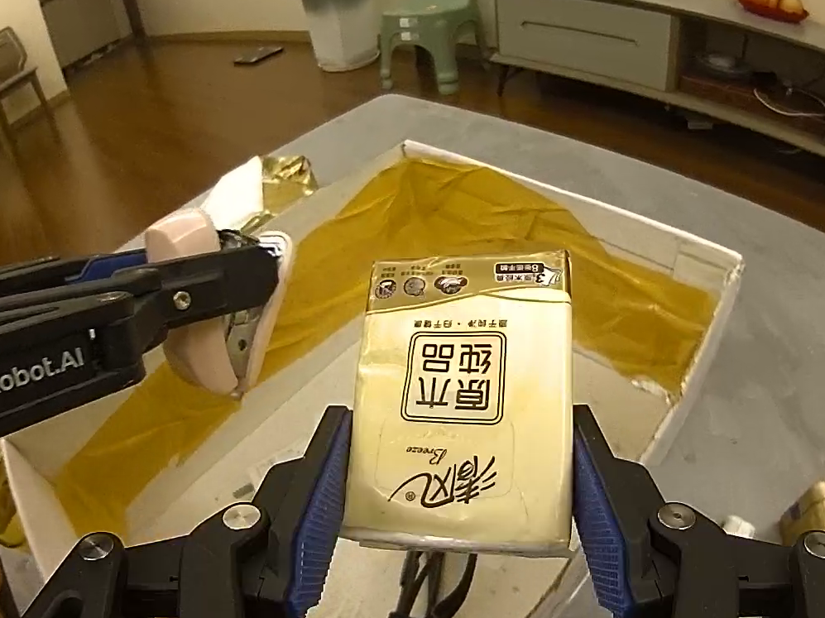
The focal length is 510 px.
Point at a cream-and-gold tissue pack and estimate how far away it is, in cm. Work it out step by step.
Pixel: (461, 396)
Edge pixels: (355, 392), (570, 404)
Apparent size = sqrt((570 - 355)**2 + (404 - 392)**2) = 215 px
Actual size ~ 4.9 cm
Depth = focal length * actual size / apparent size = 510 * 4.9 / 215 = 11.6 cm
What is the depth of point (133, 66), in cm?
336.6
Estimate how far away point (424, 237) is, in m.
0.369
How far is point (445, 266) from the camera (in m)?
0.130
